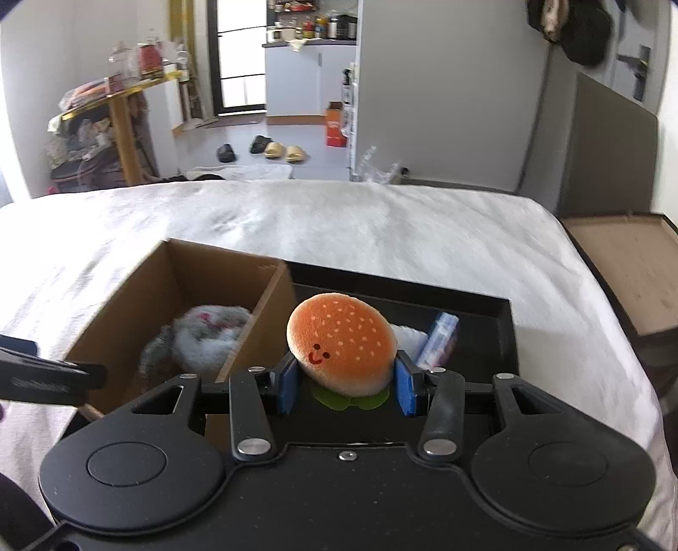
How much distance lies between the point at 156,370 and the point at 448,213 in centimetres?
46.9

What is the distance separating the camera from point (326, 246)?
435 millimetres

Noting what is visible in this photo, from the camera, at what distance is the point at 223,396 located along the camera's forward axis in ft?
0.269

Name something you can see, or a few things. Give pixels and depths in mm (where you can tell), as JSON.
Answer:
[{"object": "brown open-topped crate", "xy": [626, 271]}, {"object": "burger plush", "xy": [341, 343], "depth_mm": 110}]

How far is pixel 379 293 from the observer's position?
343 millimetres

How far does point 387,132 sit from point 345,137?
23.56 inches

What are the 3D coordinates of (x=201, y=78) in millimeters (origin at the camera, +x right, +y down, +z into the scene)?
(-1337, -1842, 2238)

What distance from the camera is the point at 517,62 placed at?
977mm

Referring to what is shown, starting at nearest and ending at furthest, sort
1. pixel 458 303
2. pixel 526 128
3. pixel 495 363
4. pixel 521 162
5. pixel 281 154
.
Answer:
pixel 495 363, pixel 458 303, pixel 526 128, pixel 521 162, pixel 281 154

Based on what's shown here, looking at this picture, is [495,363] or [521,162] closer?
[495,363]

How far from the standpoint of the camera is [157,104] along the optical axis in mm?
1199

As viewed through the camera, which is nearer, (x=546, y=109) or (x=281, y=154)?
(x=546, y=109)

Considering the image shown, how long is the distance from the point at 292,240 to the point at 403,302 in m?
0.193

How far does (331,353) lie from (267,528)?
2.87 inches

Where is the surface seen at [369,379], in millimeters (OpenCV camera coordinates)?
(8, 35, 107)

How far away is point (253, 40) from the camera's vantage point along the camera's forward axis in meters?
2.085

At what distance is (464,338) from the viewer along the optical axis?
308mm

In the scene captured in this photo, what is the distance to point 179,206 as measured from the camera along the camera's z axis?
0.519 metres
